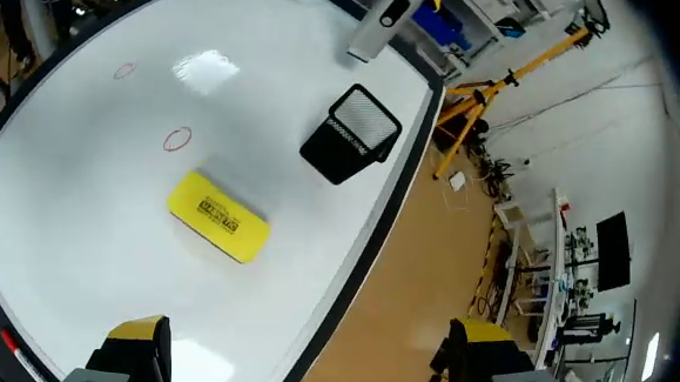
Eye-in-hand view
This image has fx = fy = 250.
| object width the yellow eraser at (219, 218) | 47 mm |
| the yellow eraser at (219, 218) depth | 240 mm |
